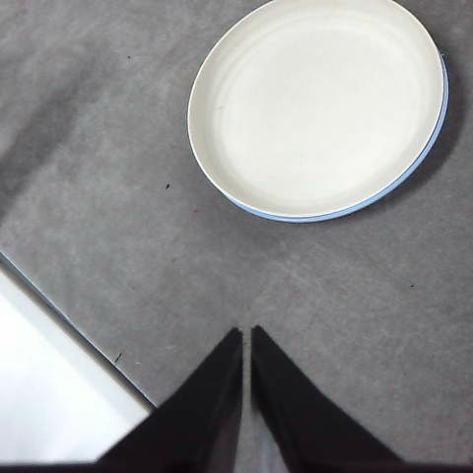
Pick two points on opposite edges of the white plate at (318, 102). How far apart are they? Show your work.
Physical size ~ 20.7 cm
Edge pixels: (188, 110), (444, 110)
Apparent size = 444 - 188 = 256 px
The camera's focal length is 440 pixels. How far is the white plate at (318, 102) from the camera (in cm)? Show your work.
Depth = focal length * physical size / apparent size = 440 * 20.7 / 256 = 35.6 cm
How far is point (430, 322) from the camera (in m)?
0.295
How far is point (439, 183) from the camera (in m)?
0.323
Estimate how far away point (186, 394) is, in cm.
8.6
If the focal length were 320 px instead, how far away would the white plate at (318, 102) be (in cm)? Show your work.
Depth = focal length * physical size / apparent size = 320 * 20.7 / 256 = 25.9 cm
